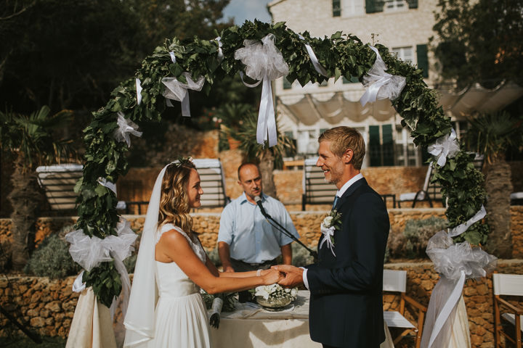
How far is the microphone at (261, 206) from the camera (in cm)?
351.4
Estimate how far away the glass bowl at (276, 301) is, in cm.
359.2
